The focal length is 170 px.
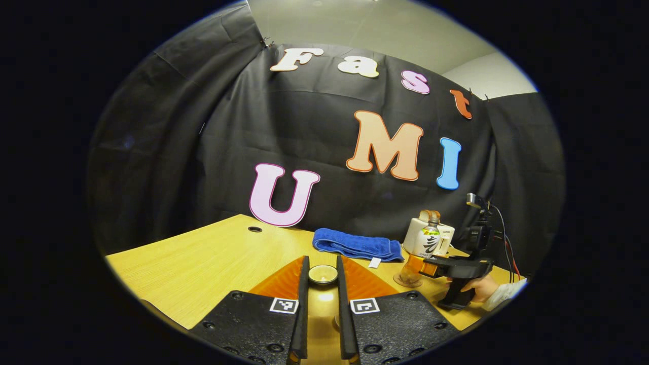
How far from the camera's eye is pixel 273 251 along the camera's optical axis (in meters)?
0.410

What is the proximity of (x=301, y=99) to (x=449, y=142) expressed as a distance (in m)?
0.809

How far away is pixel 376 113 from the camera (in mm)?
680

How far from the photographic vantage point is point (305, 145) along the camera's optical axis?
27.28 inches

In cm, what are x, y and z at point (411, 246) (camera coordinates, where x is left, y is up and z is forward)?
(-34.3, -27.4, 52.6)

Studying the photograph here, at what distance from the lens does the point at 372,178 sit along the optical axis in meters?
0.669

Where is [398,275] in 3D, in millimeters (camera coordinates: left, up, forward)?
(-205, -285, 349)

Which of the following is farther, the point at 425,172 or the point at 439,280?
the point at 425,172

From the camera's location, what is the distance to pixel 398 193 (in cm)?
66.1

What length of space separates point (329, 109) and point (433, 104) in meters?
0.607

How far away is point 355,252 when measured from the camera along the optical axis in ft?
1.560

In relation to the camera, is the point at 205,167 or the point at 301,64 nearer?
the point at 205,167

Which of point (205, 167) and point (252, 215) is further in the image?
point (252, 215)

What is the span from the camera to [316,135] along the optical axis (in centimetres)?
69.2

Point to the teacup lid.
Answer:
(323, 274)

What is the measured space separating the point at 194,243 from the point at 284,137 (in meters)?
0.608

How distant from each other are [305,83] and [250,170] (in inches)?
23.40

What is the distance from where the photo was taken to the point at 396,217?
66.3 cm
